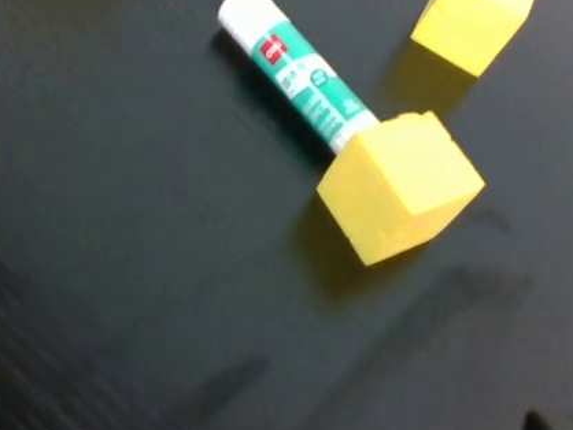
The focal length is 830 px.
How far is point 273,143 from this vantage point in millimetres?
288

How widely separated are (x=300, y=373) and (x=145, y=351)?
0.048m

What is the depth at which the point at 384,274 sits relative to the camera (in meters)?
0.279

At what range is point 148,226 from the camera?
9.88 inches

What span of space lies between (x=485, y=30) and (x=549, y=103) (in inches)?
2.10

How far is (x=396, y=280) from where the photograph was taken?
0.280 meters

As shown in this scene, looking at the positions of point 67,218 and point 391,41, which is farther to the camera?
point 391,41

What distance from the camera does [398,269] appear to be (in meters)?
0.282

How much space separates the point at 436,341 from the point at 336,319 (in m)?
0.037

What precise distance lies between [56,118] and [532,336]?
176 mm

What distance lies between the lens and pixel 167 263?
0.246 meters

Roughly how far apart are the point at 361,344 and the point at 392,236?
36 millimetres

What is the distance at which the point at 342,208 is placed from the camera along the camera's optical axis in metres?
0.273

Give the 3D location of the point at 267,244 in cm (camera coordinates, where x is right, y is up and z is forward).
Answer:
(-0.6, -0.9, 26.5)

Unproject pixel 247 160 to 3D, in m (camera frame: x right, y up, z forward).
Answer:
(-0.013, 0.018, 0.280)

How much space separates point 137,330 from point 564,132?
0.709 feet

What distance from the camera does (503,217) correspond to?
0.317 meters

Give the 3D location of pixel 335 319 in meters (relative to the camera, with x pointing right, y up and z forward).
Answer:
(0.015, -0.033, 0.262)

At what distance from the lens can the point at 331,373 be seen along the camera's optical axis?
0.825 ft
